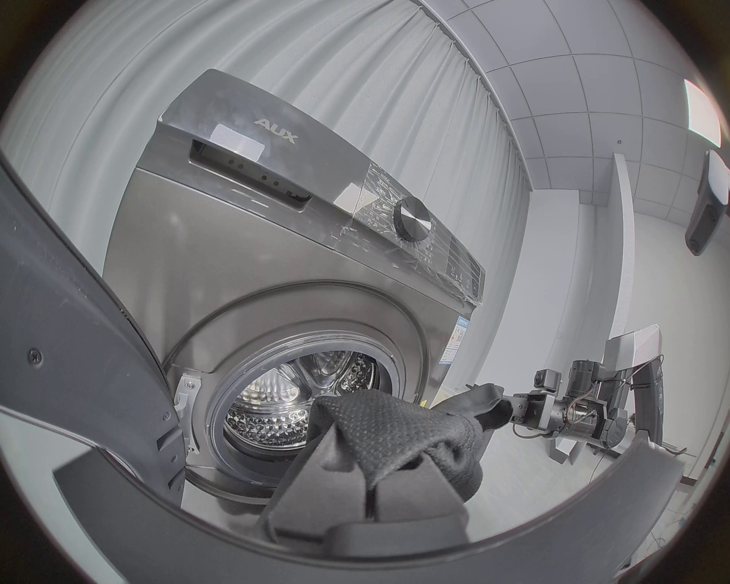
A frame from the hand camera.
Is the surface at 468,354 more remote from the camera than the surface at 314,369?
yep
Depth estimate for the surface at 286,262, please.
0.19 meters
Find the depth of the surface at 515,331.
1.97 meters
What's the camera's distance to the surface at 503,168?
1.51 meters
how far is it the surface at 278,447 to the surface at 314,369
0.28 meters
